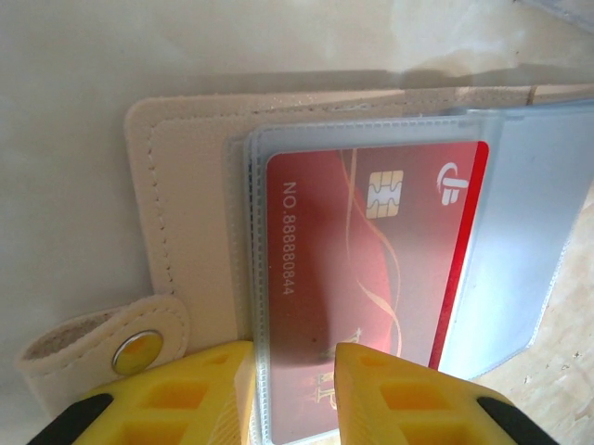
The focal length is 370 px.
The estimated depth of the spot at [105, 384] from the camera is 73mm.
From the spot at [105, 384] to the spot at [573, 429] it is 334mm.
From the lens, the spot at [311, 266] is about 83mm away.
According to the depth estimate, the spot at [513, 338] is 149mm from the camera.
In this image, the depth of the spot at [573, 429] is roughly 266mm.
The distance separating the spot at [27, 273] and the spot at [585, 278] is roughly 222mm.
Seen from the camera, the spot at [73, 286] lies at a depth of 70mm.
